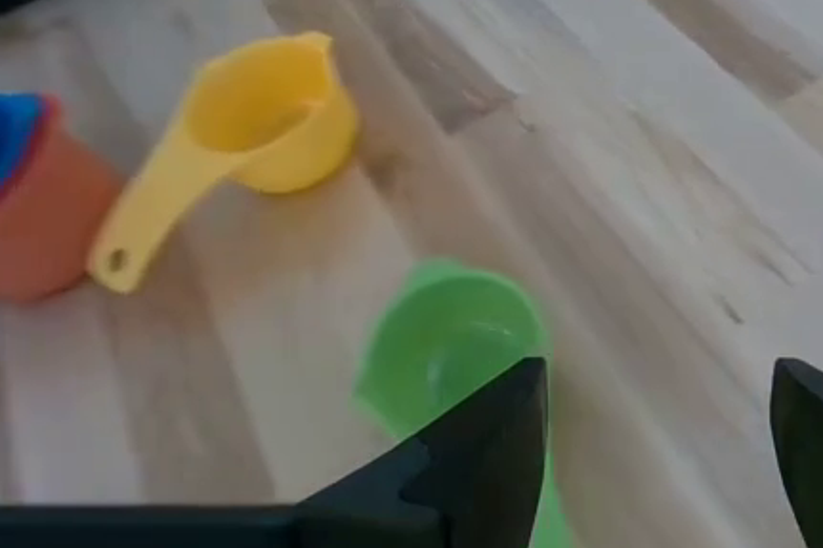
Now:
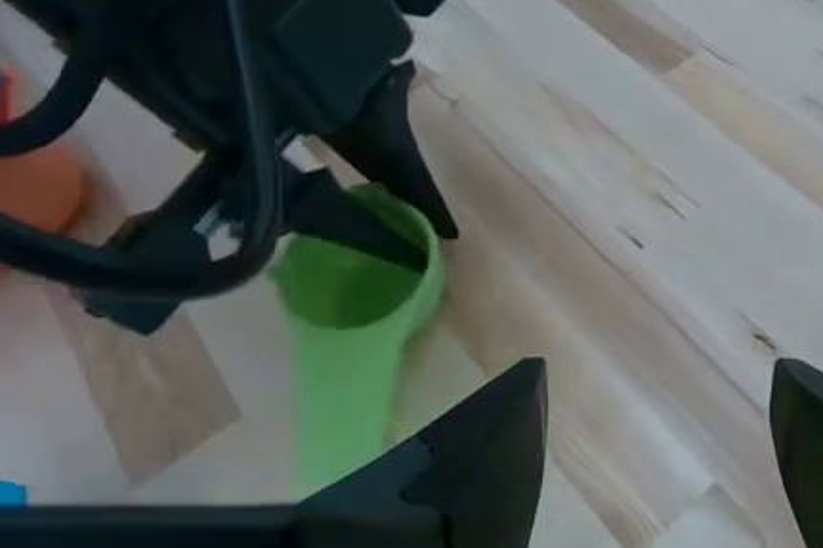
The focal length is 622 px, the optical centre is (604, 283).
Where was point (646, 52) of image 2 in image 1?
[759, 74]
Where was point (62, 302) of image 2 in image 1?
[117, 339]
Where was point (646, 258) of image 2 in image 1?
[745, 337]
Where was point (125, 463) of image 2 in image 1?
hidden
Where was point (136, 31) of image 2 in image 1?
moved
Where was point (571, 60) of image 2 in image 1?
[670, 82]
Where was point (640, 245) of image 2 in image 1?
[738, 319]
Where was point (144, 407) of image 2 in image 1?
[180, 468]
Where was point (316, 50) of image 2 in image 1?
moved
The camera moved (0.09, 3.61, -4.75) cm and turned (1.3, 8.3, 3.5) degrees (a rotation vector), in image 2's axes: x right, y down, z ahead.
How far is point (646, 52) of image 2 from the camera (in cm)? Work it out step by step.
Match in image 1: (759, 74)
Lens distortion: small
Without the rotation = (759, 74) rotated by (-1.3, -8.3, -3.5) degrees = (653, 88)
Shift in y = 88 − 52 = 36 px
Pixels from centre = 88 − 283 = -195 px
Depth = (focal length × move down − pixels from centre × move ahead) / shift = (622 × 3.61 − (-195) × (-4.75)) / 36 = (2245.42 − 926.25) / 36 = 1319.17 / 36 = 36.6 cm
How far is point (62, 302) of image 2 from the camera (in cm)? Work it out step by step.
Match in image 1: (117, 339)
Lens distortion: too large to triangulate
Depth by eye ≈ 28.6 cm
